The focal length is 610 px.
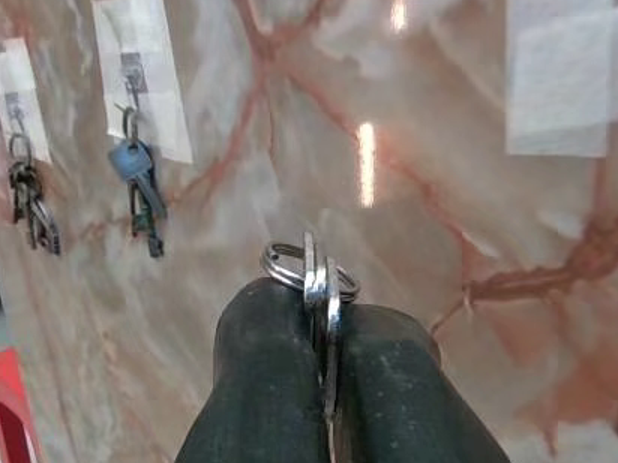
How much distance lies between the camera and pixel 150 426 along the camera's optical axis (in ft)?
1.630

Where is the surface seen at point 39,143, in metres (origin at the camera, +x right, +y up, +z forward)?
(-0.231, 0.076, 0.517)

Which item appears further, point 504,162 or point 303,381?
point 504,162

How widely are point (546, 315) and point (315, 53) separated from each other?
0.471 feet

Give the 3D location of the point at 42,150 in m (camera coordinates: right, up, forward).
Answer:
(-0.228, 0.069, 0.516)

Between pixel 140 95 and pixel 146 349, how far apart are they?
0.196 metres

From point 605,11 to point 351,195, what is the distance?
0.396 feet

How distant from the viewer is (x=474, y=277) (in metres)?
0.237

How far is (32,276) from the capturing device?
62.1cm

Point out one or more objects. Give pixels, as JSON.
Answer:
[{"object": "silver key ring", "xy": [311, 276]}]

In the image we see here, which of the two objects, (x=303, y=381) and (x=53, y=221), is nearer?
(x=303, y=381)

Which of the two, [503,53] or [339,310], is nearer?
[339,310]

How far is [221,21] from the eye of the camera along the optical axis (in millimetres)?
311

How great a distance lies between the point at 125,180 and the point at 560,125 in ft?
0.899

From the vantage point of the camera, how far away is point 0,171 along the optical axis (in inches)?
23.95

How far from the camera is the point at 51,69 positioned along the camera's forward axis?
464mm

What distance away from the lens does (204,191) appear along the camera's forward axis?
355 millimetres

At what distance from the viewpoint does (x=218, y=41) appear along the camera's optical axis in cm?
31.6
